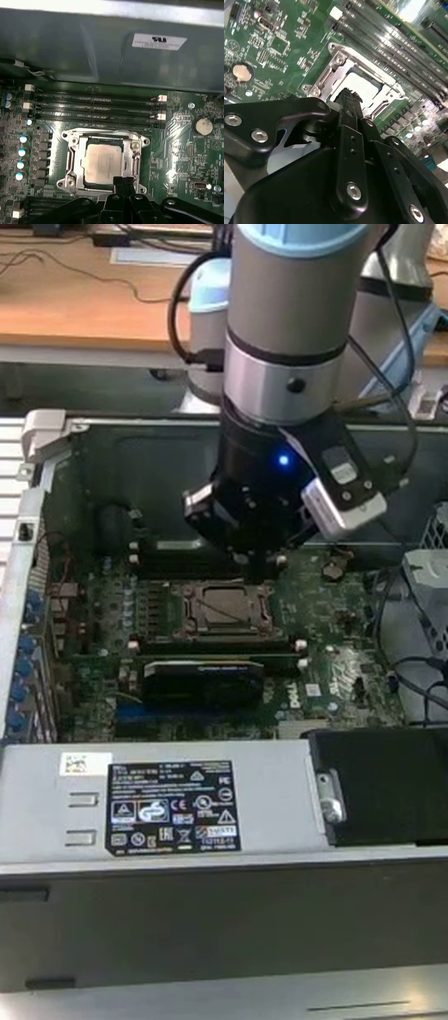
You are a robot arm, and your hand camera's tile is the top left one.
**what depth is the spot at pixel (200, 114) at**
22.0 centimetres

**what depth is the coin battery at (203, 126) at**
21.3 centimetres

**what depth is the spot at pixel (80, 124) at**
21.6 centimetres

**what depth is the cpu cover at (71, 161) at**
20.7 centimetres

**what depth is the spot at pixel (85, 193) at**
20.7 centimetres

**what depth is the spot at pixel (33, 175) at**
20.9 centimetres

